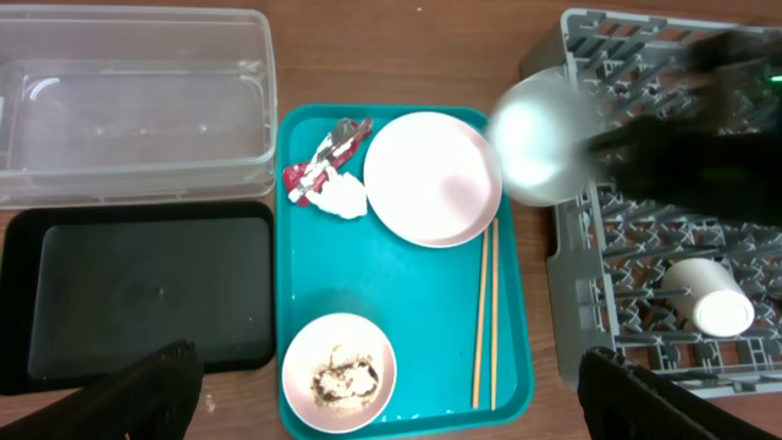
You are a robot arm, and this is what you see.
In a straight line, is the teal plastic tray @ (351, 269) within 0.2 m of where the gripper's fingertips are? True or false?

False.

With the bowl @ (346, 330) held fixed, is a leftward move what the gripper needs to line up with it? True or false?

True.

